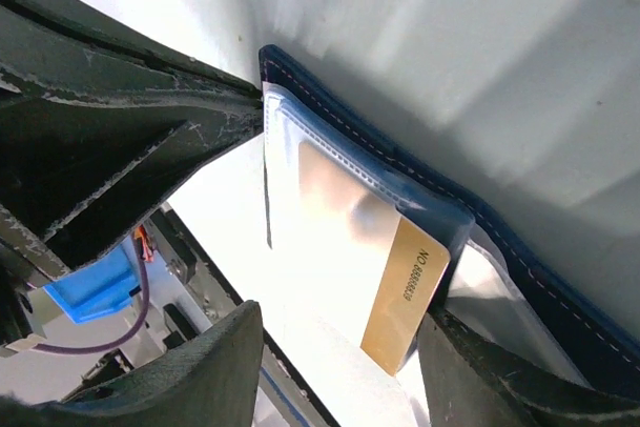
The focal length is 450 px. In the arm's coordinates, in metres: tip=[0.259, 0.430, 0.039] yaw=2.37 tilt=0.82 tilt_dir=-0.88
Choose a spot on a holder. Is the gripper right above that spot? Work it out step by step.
Holder: at (543, 295)
Going straight down, the gripper lands at: (359, 291)
Gap right in the image ≈ 0.051 m
Gap up in the image ≈ 0.037 m
Image right, in the arm's axes = (cos(yaw), sin(yaw)) = (cos(2.37), sin(2.37)) = (-0.717, 0.697)
Image up, in the arm's axes = (-sin(yaw), cos(yaw)) = (-0.697, -0.717)
Move = gap right * image right + gap up * image up = 0.051 * (-0.717, 0.697) + 0.037 * (-0.697, -0.717) = (-0.062, 0.009) m
Target = tip + move = (0.259, 0.430) + (-0.062, 0.009) = (0.197, 0.439) m
Length of the move = sqrt((-0.062)^2 + 0.009^2) = 0.063 m
Lined up (within 0.02 m)? 0.063 >= 0.02, so no
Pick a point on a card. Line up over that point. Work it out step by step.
Card: at (404, 300)
Going straight down, the gripper lands at: (359, 291)
Gap right in the image ≈ 0.018 m
Gap up in the image ≈ 0.012 m
Image right, in the arm's axes = (cos(yaw), sin(yaw)) = (cos(2.37), sin(2.37)) = (-0.717, 0.697)
Image up, in the arm's axes = (-sin(yaw), cos(yaw)) = (-0.697, -0.717)
Move = gap right * image right + gap up * image up = 0.018 * (-0.717, 0.697) + 0.012 * (-0.697, -0.717) = (-0.021, 0.004) m
Target = tip + move = (0.259, 0.430) + (-0.021, 0.004) = (0.238, 0.434) m
Length of the move = sqrt((-0.021)^2 + 0.004^2) = 0.021 m
Lined up already (within 0.02 m)? 0.021 >= 0.02, so no
